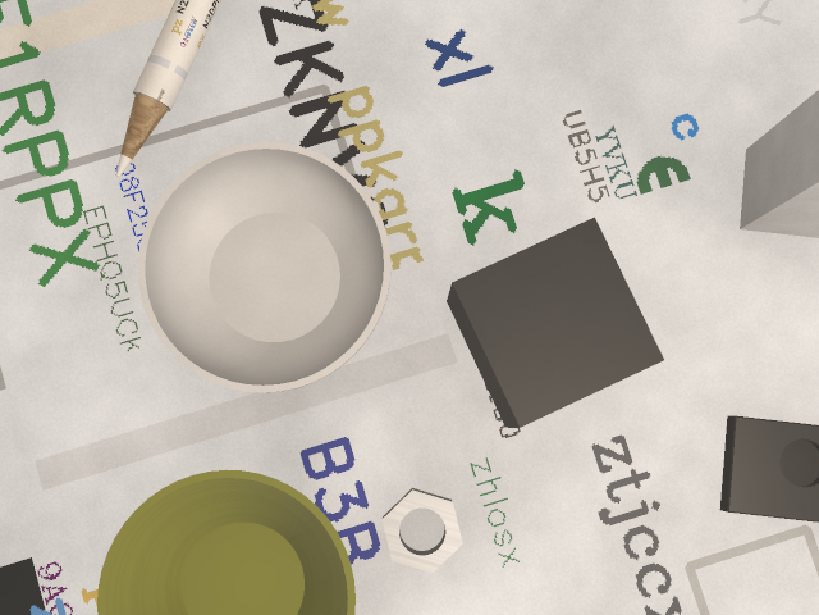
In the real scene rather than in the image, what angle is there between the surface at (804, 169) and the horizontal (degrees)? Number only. 90
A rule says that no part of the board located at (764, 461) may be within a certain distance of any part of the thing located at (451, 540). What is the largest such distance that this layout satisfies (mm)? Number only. 95
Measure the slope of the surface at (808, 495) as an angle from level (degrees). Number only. 0
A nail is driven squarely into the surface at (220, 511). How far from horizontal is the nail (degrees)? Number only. 28
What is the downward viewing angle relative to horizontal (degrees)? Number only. 84
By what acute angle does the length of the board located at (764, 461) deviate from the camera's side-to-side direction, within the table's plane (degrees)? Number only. 6
